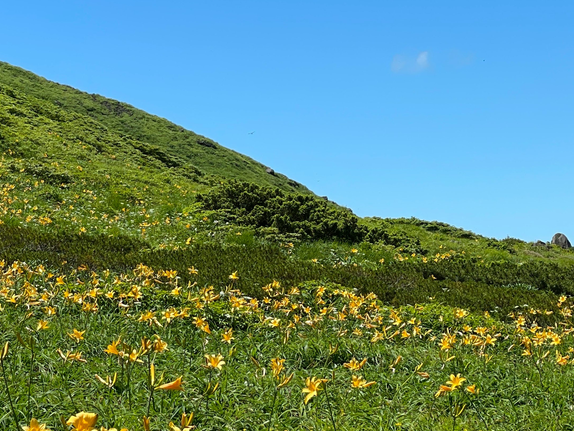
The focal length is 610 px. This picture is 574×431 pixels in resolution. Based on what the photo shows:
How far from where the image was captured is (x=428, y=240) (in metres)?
23.8

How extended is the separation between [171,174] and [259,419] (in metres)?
33.1

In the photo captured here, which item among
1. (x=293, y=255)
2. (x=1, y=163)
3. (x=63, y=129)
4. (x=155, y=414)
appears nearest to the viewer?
(x=155, y=414)

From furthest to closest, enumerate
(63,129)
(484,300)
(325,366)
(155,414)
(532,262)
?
(63,129), (532,262), (484,300), (325,366), (155,414)

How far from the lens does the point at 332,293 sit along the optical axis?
10979mm

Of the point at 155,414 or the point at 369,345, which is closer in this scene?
the point at 155,414

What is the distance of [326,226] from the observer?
1963 centimetres

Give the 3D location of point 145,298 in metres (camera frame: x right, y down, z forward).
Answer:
(-2.02, 1.19, 8.62)

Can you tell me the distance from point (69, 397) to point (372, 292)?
7.64m

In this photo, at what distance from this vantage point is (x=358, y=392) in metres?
6.08

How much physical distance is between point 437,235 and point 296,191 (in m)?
36.0

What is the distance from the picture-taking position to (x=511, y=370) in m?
7.60

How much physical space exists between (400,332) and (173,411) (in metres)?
3.86

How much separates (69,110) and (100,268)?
162 feet

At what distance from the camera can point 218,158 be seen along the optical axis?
61387mm

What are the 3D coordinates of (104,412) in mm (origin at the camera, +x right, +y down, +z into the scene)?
(-1364, 1463, 4495)

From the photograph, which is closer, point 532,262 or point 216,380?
point 216,380

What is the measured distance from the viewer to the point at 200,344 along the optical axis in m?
7.03

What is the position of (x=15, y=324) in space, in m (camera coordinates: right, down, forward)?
(-3.05, 1.24, 6.60)

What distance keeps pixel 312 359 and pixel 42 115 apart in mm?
41276

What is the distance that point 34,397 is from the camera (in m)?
4.53

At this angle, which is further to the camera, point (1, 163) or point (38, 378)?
point (1, 163)

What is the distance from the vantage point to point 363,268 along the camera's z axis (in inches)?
646
